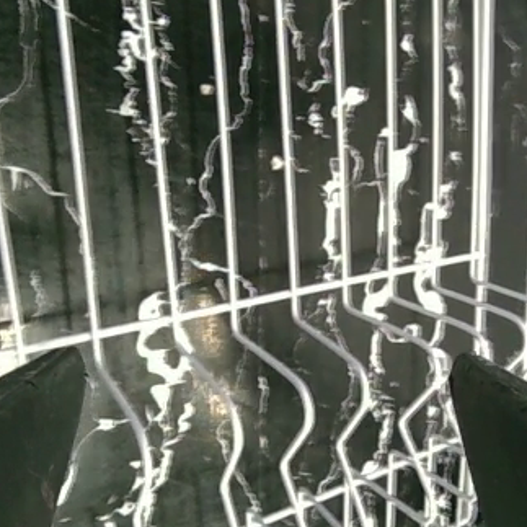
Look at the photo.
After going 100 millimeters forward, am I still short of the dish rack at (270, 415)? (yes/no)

no

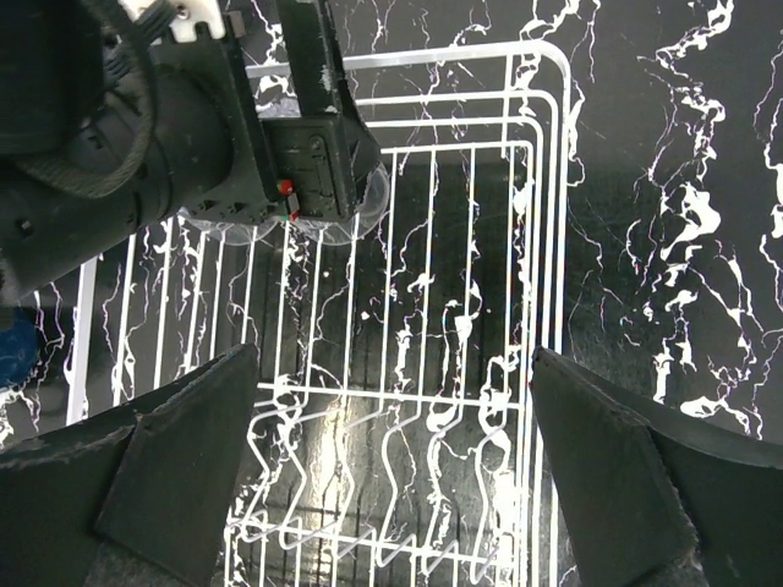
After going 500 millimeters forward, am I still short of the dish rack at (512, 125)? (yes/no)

no

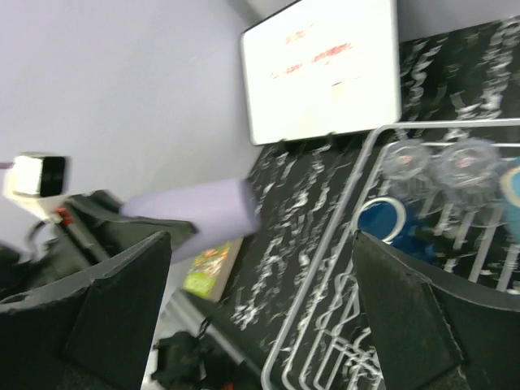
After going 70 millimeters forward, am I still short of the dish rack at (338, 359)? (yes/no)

no

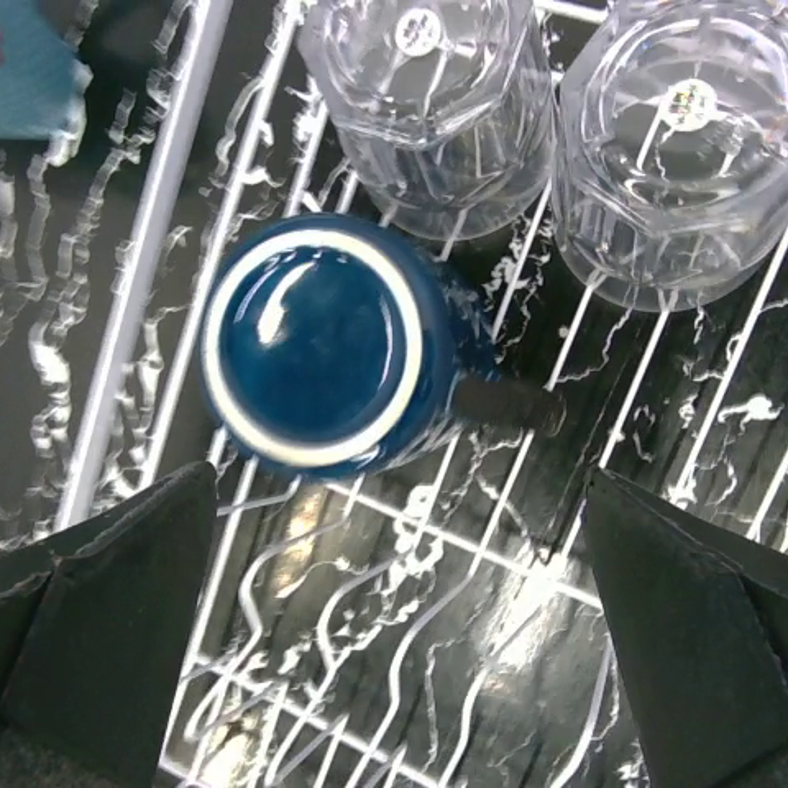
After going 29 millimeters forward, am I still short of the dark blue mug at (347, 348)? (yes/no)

yes

